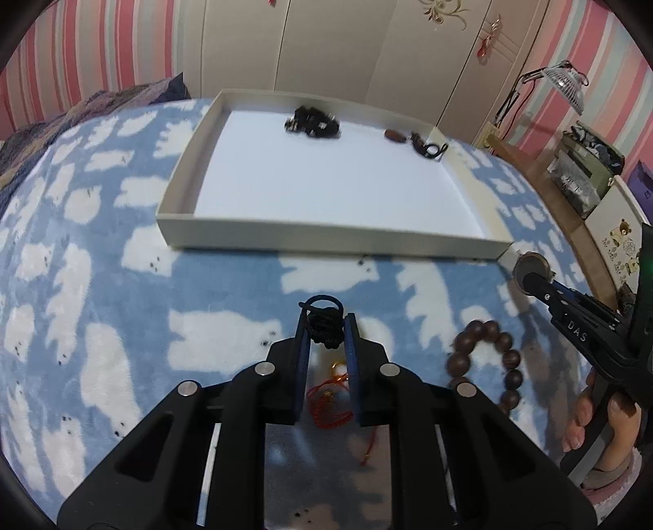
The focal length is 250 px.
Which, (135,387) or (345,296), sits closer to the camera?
(135,387)

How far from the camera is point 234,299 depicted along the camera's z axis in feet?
0.513

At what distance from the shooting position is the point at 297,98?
28.8cm

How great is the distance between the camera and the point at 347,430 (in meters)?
0.125

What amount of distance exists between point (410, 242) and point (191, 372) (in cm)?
18.1

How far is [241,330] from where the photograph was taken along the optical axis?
146 millimetres

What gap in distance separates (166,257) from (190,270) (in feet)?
0.079

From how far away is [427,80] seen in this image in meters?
0.850

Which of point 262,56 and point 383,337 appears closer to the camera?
point 383,337

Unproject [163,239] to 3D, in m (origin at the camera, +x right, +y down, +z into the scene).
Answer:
(-0.126, -0.016, 0.166)

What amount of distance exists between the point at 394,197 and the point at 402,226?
0.040m

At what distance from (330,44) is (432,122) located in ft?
2.076

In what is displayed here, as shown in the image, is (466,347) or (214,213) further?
(214,213)

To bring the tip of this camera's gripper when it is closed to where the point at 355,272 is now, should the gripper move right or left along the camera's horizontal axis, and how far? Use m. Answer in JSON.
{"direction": "right", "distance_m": 0.022}

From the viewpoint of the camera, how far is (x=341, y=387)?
0.140 m

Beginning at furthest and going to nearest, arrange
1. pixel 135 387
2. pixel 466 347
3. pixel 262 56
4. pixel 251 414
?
pixel 262 56
pixel 466 347
pixel 135 387
pixel 251 414

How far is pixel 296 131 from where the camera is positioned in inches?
11.13

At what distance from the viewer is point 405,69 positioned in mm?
812

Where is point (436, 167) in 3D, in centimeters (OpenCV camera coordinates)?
(15.8, -13.3, 32.0)

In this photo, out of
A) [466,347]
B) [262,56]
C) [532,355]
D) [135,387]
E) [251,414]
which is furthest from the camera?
[262,56]

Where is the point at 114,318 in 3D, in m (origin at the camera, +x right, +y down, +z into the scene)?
(-0.144, 0.040, 0.123)

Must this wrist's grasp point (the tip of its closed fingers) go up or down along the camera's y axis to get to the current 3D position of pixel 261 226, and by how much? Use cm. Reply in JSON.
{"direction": "up", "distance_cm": 5.6}

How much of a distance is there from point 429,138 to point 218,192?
0.332 metres

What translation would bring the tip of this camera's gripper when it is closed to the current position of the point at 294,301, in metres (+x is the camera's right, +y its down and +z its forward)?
(-0.021, -0.007, 0.036)

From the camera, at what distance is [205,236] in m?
0.156

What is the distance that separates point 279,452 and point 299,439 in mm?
14

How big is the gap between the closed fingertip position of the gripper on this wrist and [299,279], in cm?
5.4
